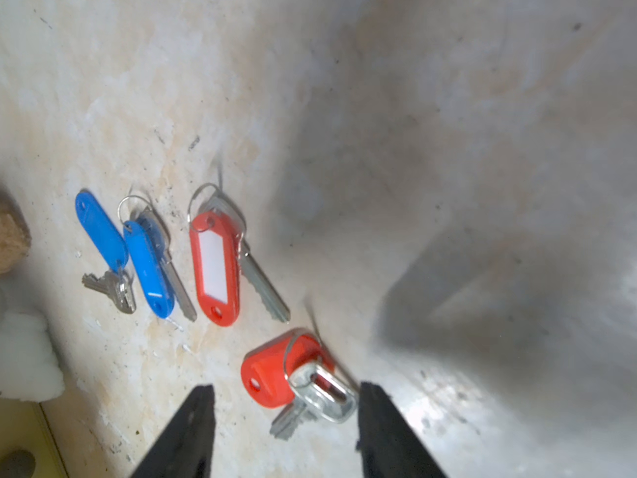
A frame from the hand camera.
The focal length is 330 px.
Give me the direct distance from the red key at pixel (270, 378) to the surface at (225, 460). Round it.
7 cm
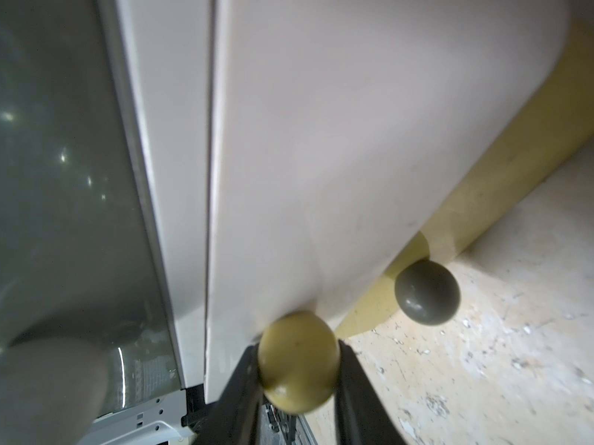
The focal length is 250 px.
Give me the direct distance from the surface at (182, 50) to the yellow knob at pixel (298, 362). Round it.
8 cm
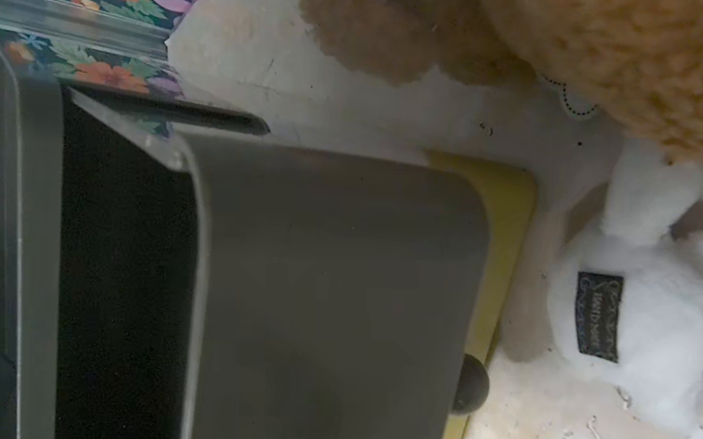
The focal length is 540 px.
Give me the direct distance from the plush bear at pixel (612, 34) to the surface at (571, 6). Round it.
1 cm
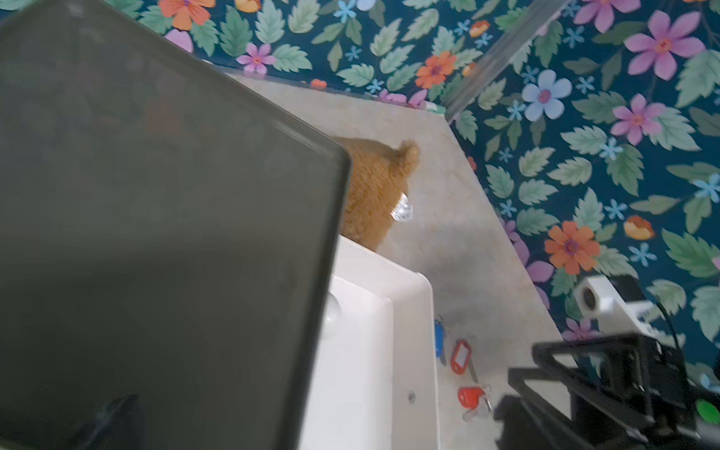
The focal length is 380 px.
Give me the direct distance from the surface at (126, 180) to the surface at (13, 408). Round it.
9 cm
